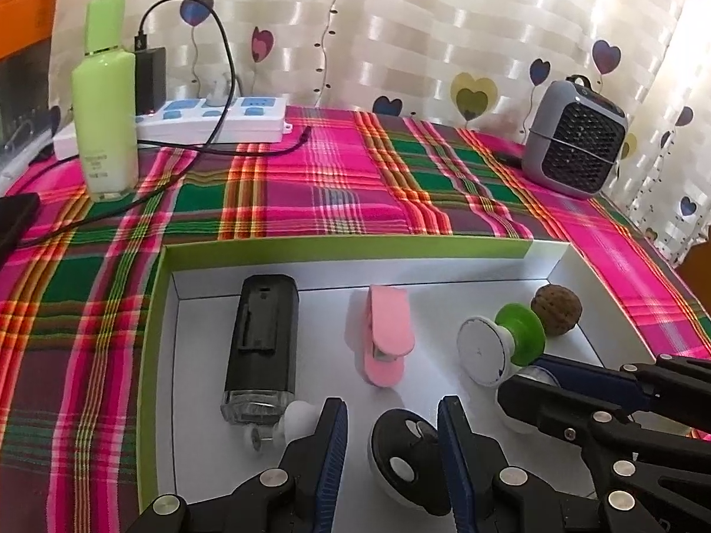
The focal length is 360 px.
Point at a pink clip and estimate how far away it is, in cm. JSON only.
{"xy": [389, 336], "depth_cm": 14.9}
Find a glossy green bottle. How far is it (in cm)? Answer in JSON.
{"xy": [112, 105], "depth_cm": 15.4}
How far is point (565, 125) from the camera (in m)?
0.319
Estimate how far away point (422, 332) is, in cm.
18.5
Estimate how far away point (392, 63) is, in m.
0.389
